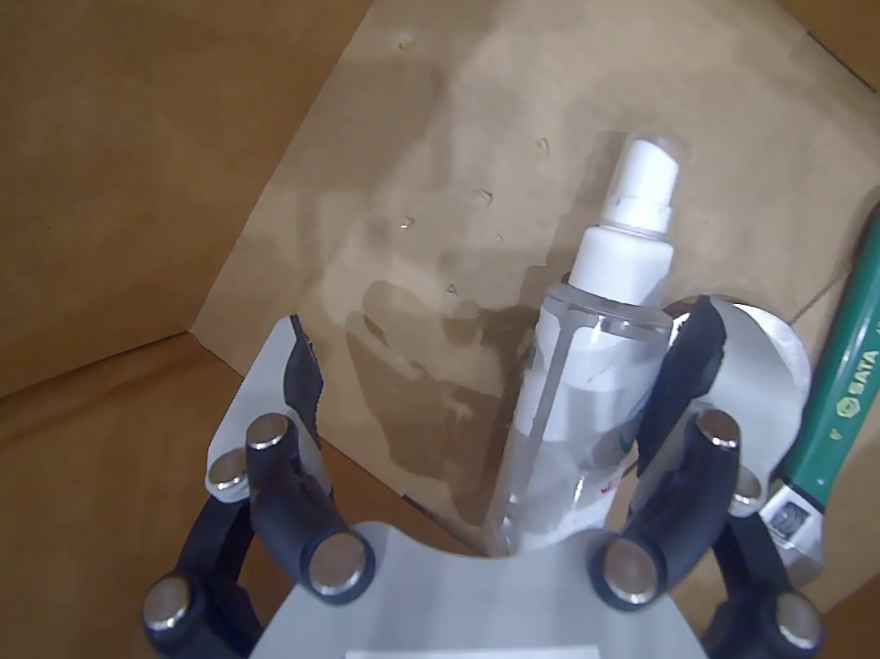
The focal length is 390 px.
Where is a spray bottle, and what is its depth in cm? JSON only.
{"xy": [601, 330], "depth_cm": 10.0}
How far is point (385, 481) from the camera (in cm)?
16.3
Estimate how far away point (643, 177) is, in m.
0.102
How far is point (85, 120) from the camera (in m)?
0.071
